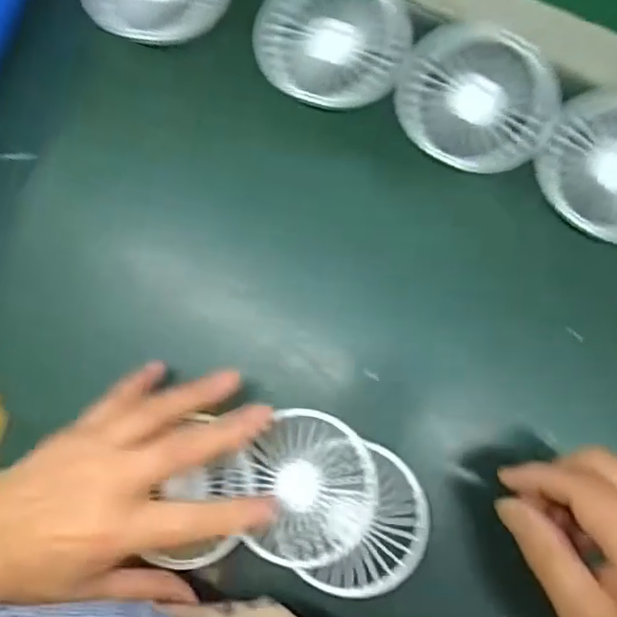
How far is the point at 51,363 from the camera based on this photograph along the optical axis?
1.870ft

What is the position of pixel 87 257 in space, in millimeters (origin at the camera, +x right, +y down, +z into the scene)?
(-204, -47, 546)

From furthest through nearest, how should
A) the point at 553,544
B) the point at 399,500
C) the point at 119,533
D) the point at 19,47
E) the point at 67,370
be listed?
the point at 67,370 > the point at 19,47 > the point at 399,500 > the point at 119,533 > the point at 553,544

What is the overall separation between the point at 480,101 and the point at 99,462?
0.310 m

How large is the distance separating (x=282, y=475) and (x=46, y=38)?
35.3 cm

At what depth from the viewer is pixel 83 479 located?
0.994 feet

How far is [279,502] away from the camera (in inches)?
13.44

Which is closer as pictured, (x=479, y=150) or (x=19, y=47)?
(x=479, y=150)

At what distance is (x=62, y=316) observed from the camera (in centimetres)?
56.2

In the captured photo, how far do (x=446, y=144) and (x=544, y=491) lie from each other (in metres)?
0.215

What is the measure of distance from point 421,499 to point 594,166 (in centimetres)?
22.5

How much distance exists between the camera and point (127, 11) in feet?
1.313

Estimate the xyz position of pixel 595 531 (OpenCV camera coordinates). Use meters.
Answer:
(0.123, 0.096, 0.254)

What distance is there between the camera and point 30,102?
45.2 cm

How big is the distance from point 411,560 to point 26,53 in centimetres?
43.3

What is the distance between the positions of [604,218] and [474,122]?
9.7cm

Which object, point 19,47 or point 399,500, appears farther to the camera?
point 19,47

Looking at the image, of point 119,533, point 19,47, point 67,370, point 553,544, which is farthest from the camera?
point 67,370

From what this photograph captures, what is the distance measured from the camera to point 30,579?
0.943 ft

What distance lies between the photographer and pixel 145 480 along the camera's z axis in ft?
1.018

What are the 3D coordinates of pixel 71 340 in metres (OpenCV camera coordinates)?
(-0.231, 0.031, 0.573)

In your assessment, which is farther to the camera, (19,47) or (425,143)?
(19,47)
